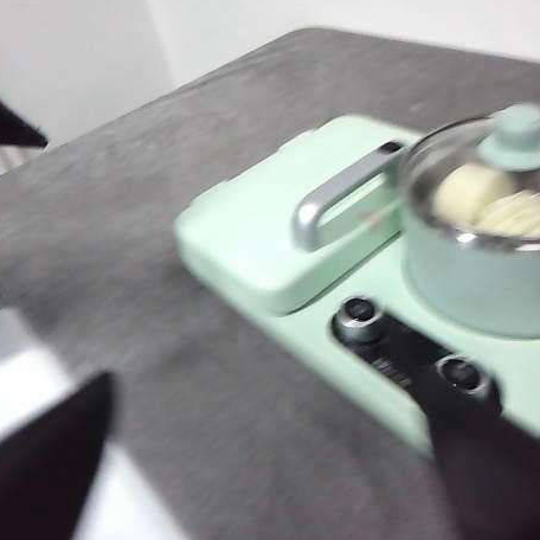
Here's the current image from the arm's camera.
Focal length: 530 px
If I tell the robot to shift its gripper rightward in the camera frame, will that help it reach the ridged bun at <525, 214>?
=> Yes
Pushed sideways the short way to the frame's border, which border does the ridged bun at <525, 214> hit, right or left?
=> Right
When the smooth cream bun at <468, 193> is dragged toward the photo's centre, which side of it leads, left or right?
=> Left
